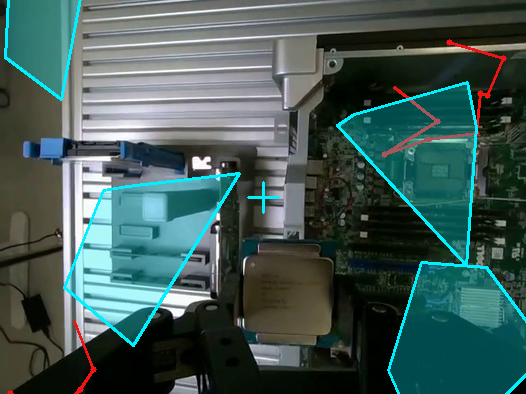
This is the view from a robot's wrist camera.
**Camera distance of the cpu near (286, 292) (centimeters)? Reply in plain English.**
Close to 13.6 centimeters.

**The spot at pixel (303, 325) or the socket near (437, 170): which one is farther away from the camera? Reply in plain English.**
The farther one is the socket near (437, 170).

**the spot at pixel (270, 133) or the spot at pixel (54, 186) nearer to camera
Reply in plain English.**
Looks like the spot at pixel (270, 133).

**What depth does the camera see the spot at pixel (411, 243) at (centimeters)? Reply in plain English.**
About 39.2 centimeters.

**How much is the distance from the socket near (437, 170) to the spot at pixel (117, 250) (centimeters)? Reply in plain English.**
~43.3 centimeters

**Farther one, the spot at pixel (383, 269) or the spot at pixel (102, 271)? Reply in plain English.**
The spot at pixel (102, 271), I'd say.

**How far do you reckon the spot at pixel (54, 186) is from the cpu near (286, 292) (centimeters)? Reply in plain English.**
About 166.3 centimeters apart.

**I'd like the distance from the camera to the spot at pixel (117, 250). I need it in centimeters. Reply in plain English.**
Maybe 45.7 centimeters.

